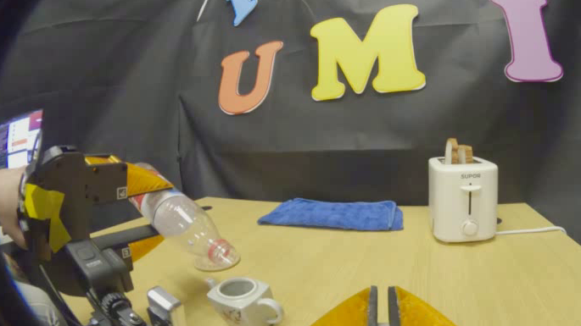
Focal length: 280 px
**Question:** How much distance separates the camera from the folded blue cloth near (333, 213)? Use millimetres. A rough figure will do.
**Answer:** 667mm

**Question:** How much distance separates the camera from the teapot near (245, 301)? Use millimetres. A rough figure will do.
**Answer:** 243mm

**Question:** How much distance separates the camera from the white toaster near (463, 198)? Use millimetres. A rough figure will do.
**Answer:** 387mm

